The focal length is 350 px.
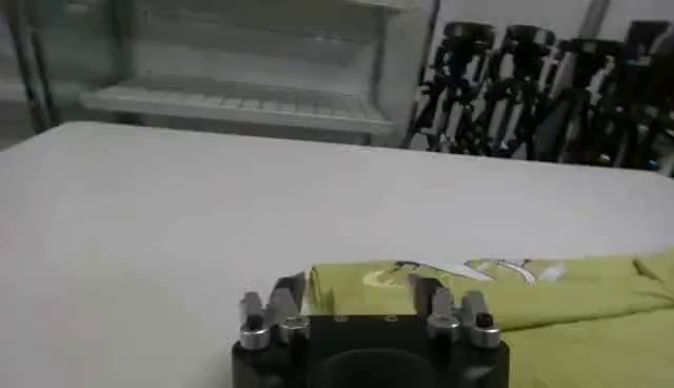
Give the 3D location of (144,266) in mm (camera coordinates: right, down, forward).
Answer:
(-161, 56, 287)

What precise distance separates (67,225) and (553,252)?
1.660ft

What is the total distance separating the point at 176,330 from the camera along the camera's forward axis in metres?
0.235

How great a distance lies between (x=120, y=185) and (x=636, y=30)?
2316mm

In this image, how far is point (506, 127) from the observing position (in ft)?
4.429

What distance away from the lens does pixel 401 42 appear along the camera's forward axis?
1118mm

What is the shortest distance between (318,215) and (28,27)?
882mm

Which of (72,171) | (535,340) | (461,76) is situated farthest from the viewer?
(461,76)

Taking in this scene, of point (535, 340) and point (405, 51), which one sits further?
point (405, 51)

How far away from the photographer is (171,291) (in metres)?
0.266

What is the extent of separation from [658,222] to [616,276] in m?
0.261

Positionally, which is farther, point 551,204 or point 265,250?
point 551,204

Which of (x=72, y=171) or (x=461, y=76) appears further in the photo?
(x=461, y=76)

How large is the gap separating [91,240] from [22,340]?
4.26 inches

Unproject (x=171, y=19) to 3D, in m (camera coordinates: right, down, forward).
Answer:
(-0.589, -0.630, 1.216)

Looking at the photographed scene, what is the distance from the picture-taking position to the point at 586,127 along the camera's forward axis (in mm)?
1382

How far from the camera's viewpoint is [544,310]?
284mm

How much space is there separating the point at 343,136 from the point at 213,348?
1260 mm

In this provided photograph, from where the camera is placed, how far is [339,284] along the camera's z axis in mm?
288

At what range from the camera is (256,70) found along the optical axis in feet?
4.355

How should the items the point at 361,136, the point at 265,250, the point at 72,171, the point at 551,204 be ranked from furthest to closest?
the point at 361,136, the point at 551,204, the point at 72,171, the point at 265,250

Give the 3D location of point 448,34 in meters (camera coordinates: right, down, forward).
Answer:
(0.404, -0.602, 1.271)

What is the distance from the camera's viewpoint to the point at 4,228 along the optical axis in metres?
0.307
